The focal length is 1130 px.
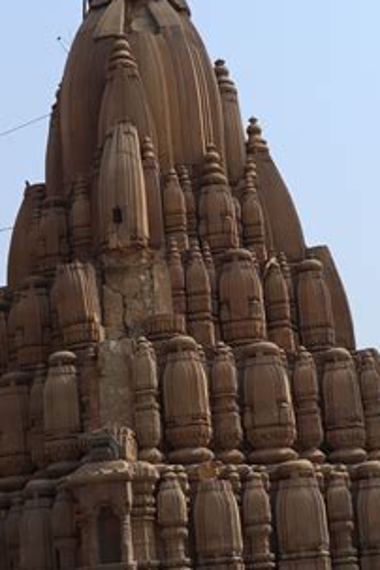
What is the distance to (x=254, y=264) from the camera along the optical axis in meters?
11.8

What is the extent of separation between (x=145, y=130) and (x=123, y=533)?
464 centimetres

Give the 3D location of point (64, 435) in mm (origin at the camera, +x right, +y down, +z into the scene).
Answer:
(-1158, 1393, 10450)

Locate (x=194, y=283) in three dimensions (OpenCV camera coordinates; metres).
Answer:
(0.05, -0.02, 11.43)

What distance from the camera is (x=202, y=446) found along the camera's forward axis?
1042 cm

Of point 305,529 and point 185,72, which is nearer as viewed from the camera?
point 305,529

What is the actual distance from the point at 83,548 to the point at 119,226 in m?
3.36

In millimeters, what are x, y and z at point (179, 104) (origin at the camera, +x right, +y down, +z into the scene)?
(-113, -2018, 12817)

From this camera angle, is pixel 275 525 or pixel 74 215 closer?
pixel 275 525

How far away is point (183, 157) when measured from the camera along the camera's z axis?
12.7 meters

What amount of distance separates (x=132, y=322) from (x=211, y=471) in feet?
6.11

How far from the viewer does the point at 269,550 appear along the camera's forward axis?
10210 mm

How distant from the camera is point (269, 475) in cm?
1051

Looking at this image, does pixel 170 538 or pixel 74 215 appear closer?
pixel 170 538

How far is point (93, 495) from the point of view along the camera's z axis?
9598mm

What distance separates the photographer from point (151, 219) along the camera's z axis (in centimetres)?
1180

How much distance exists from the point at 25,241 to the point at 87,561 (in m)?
4.52

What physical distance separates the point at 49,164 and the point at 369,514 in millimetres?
5628

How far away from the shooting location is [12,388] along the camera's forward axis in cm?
1145

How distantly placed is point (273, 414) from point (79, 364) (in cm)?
191

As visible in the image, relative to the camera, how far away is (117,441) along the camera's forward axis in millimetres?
9890
